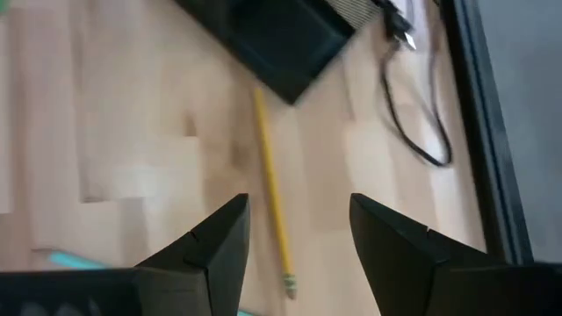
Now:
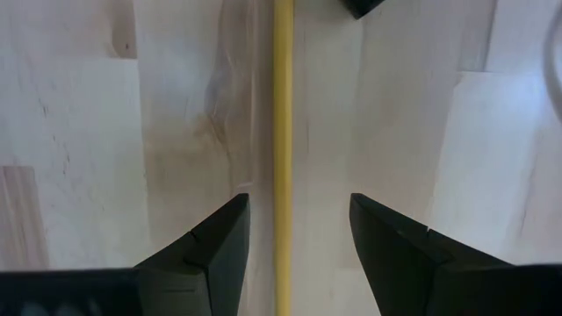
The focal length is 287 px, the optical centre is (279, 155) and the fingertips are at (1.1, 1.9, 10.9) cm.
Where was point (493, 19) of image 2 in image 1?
[350, 100]
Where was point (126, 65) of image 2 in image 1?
[192, 140]
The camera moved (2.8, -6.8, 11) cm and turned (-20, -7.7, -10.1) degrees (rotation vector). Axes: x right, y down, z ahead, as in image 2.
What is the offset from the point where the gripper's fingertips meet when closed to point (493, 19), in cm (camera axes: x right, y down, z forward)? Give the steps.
Same point in image 1: (350, 100)
Lens distortion: small
Corrected for the turn = (350, 100) rotated by (20, 7.7, 10.1) degrees = (426, -1)
Parallax in x = 426 − 493 = -67 px
Pixels from centre = 426 − 279 = 147 px
Depth = (focal length × move right − pixels from centre × move ahead) / parallax = (287 × 2.8 − 147 × 11) / (-67) = (803.6 − 1617) / (-67) = -813.4 / (-67) = 12.1 cm
Right of the camera ≈ 9.1 cm
Down from the camera ≈ -5.9 cm
Offset = (right, down, depth) − fingertips = (9.1, -5.9, 12.1) − (1.1, 1.9, 10.9) = (8.0, -7.8, 1.2) cm
Between the fingers? no
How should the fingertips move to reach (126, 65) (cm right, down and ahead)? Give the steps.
Same point in image 1: (192, 140)
Lens distortion: small
Corrected for the turn = (192, 140) rotated by (20, 7.7, 10.1) degrees = (240, 23)
Parallax in x = 240 − 126 = 114 px
Pixels from centre = 240 − 279 = -39 px
Depth = (focal length × move right − pixels from centre × move ahead) / parallax = (287 × 2.8 − (-39) × 11) / 114 = (803.6 − (-429)) / 114 = 1232.6 / 114 = 10.8 cm
Right of the camera = (x − centre x) × depth / focal length = (126 − 279) × 10.8 / 287 = -5.8 cm
Down from the camera = (y − centre y) × depth / focal length = (65 − 155) × 10.8 / 287 = -3.4 cm
Offset = (right, down, depth) − fingertips = (-5.8, -3.4, 10.8) − (1.1, 1.9, 10.9) = (-6.9, -5.3, -0.1) cm
Between the fingers? no
